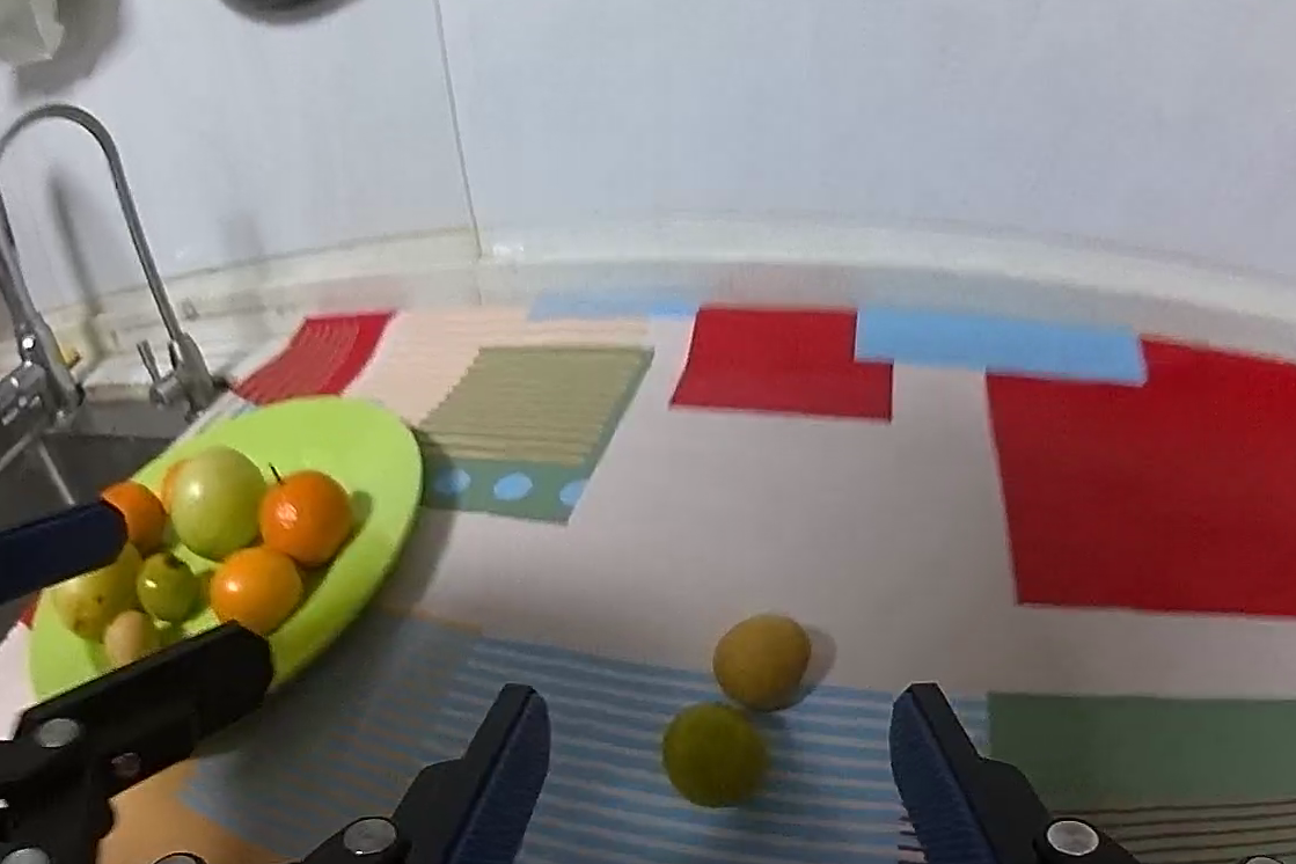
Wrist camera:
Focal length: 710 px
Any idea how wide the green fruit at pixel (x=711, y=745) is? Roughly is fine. Around 3 cm.
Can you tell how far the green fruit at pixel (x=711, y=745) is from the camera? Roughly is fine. Around 17 cm.
